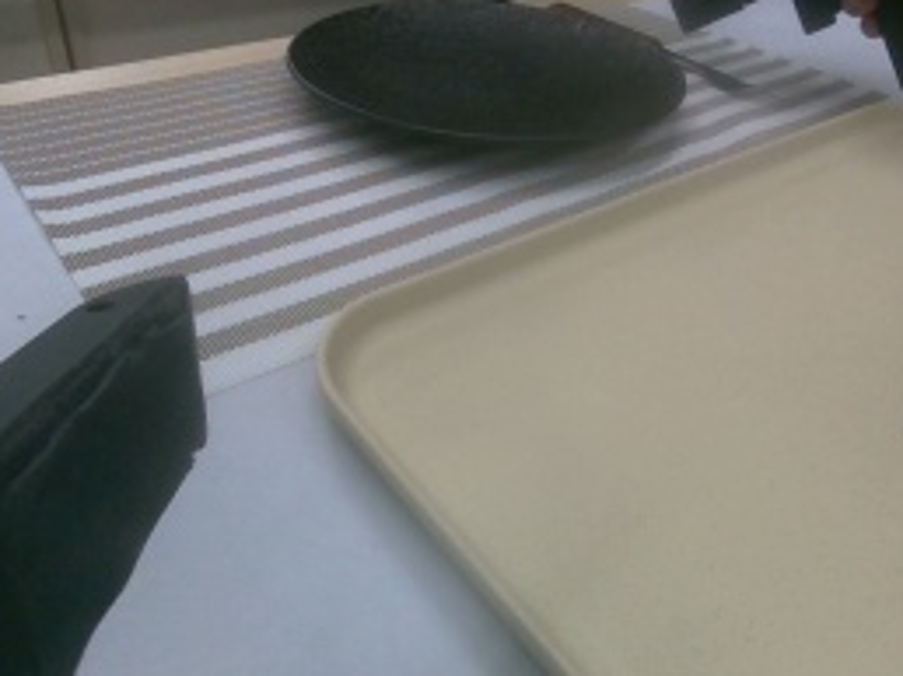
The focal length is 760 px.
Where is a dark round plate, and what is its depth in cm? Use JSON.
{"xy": [460, 71], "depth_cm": 42.2}
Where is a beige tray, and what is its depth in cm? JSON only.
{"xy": [621, 390], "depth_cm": 22.4}
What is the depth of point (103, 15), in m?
1.36
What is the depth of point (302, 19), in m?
1.61
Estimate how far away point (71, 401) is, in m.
0.07
